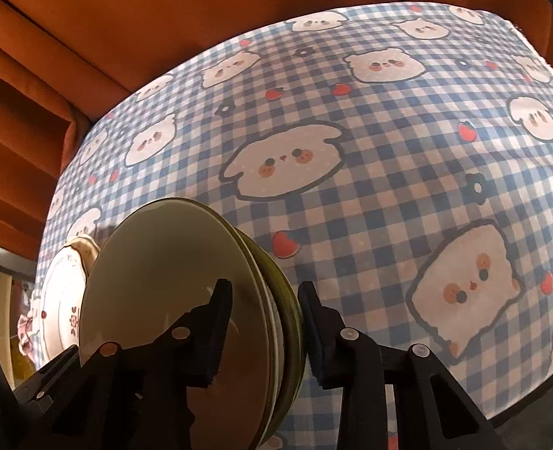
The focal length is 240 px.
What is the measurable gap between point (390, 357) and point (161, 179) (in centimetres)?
28.2

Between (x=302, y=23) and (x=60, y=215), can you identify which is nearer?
(x=302, y=23)

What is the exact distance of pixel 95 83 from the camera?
0.34 m

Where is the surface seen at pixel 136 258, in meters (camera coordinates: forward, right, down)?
(0.140, -0.092, 0.022)

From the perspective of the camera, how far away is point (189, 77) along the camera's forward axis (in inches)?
13.68

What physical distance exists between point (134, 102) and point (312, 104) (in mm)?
393

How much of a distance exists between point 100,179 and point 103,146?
0.317ft

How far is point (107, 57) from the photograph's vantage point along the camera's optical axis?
12.02 inches

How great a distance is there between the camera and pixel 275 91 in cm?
26.1

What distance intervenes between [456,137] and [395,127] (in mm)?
65

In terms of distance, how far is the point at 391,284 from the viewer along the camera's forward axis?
0.505 ft

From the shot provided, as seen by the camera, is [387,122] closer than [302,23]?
Yes

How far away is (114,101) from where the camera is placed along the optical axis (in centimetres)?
41.2

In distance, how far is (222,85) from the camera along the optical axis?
0.990 feet

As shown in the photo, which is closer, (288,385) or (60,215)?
(288,385)

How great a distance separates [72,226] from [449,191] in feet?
1.71

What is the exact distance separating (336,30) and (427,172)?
0.29 m

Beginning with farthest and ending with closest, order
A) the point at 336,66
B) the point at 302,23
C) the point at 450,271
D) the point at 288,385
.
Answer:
the point at 302,23 → the point at 336,66 → the point at 450,271 → the point at 288,385

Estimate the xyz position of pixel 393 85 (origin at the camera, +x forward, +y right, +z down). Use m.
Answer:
(0.216, 0.133, -0.155)

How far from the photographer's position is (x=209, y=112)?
0.28 meters

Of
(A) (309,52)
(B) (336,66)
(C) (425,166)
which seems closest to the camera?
(C) (425,166)

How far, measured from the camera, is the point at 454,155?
0.554ft

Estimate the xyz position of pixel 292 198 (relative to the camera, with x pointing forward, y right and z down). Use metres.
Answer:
(0.201, 0.013, -0.022)
